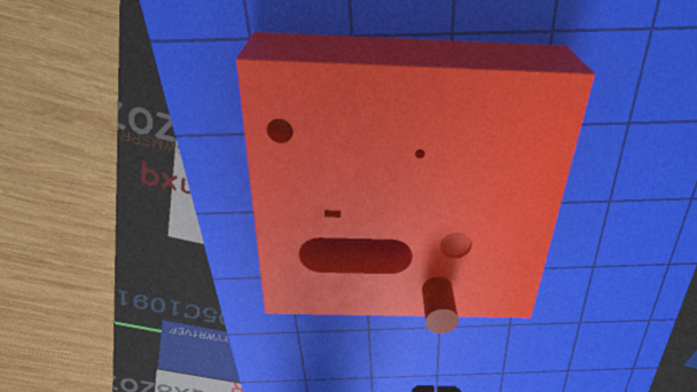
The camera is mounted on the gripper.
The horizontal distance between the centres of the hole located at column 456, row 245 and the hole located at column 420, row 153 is 6.3 centimetres.
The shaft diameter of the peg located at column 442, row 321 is 1.9 centimetres.
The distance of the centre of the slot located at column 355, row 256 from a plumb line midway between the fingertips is 8.3 centimetres.
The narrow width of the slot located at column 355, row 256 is 2.5 centimetres.
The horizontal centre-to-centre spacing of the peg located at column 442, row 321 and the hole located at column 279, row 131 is 13.3 centimetres.
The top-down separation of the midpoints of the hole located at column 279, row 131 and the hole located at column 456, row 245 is 11.7 centimetres.
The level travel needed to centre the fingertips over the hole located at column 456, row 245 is 7.8 centimetres.
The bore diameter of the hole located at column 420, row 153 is 0.5 centimetres.
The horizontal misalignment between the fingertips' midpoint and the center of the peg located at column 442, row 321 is 10.6 centimetres.
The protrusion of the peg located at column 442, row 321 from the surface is 2.9 centimetres.
